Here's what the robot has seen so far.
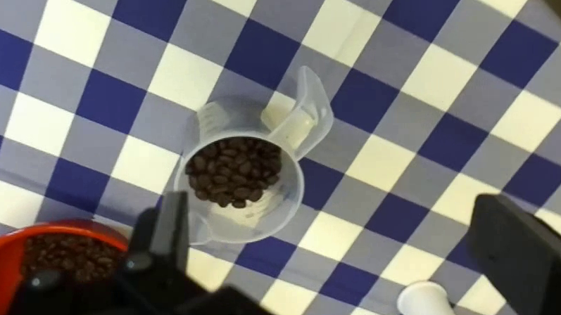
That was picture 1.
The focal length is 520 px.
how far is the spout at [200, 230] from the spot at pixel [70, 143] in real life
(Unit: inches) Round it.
5
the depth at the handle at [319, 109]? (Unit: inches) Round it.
15
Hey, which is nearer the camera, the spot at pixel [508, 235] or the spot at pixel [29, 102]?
spot at pixel [508, 235]
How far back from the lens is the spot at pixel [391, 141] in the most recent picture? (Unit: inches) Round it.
17
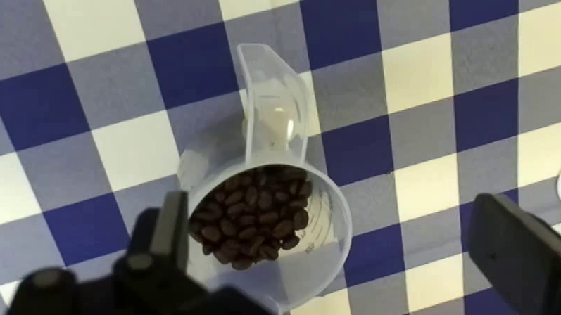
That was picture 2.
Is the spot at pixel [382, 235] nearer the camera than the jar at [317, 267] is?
No
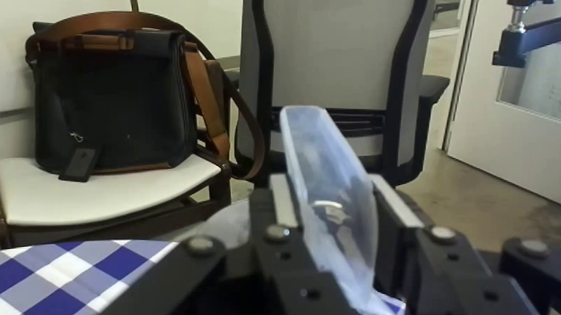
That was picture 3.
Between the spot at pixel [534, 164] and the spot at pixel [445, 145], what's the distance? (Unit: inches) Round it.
22
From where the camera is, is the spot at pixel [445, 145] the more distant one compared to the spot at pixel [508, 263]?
Yes
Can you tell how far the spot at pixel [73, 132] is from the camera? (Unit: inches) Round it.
46
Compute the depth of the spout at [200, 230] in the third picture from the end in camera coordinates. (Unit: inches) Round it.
15
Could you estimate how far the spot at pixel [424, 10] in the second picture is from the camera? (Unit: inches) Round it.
13
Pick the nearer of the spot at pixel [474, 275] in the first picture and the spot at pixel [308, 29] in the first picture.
spot at pixel [308, 29] in the first picture
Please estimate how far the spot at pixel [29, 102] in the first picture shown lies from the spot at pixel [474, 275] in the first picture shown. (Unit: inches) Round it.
17
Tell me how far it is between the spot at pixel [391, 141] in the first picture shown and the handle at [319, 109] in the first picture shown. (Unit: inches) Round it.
3
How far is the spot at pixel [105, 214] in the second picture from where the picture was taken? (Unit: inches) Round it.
12
